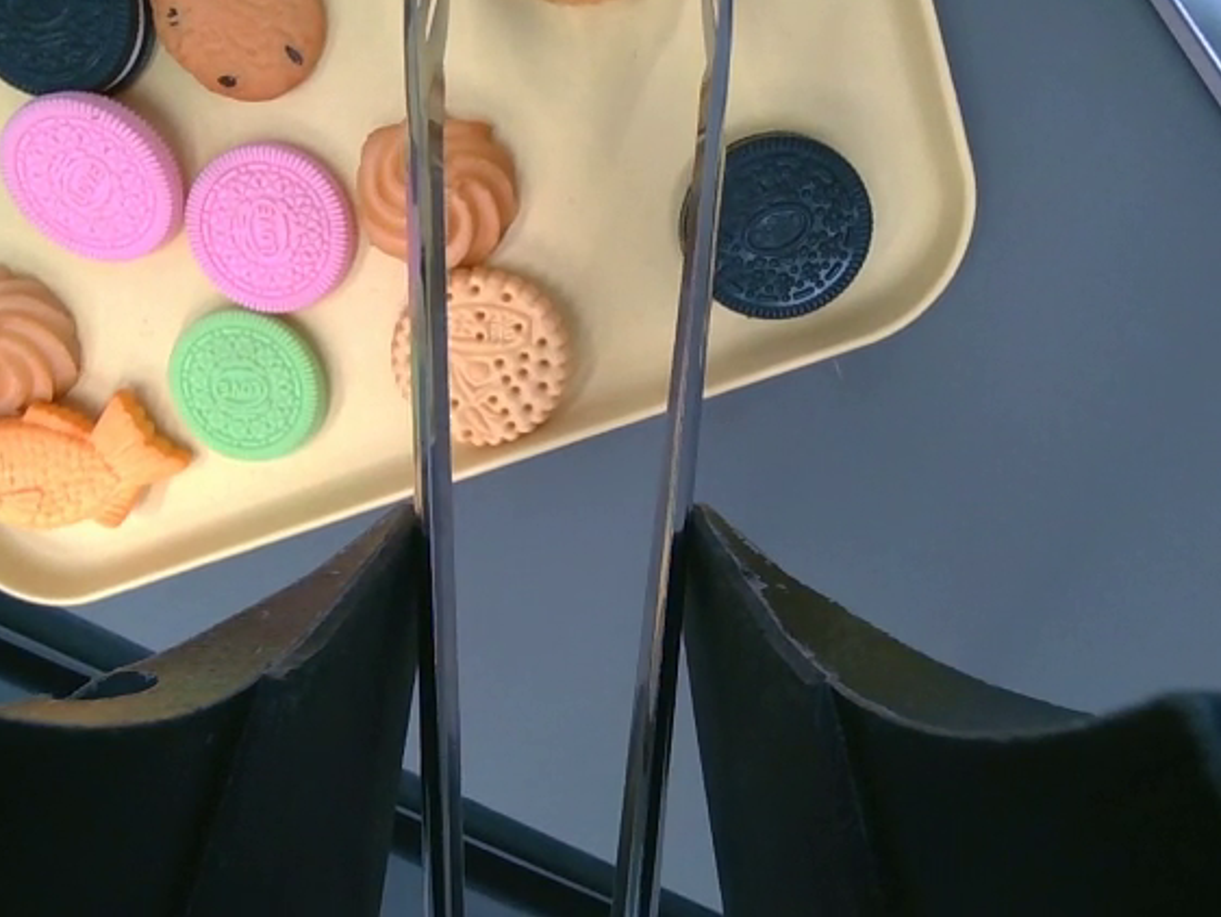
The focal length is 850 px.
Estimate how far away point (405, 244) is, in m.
0.23
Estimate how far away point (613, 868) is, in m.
0.30
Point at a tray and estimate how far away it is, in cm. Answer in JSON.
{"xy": [589, 88], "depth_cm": 21.5}
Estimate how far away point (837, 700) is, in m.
0.07
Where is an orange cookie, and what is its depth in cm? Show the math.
Location: (509, 337)
Endpoints: (507, 271), (512, 439)
Apparent size = sqrt((512 - 507)**2 + (439 - 271)**2) = 168 px
Actual size ~ 4.5 cm
Distance = focal length * actual size / apparent size = 850 * 4.5 / 168 = 22.8 cm
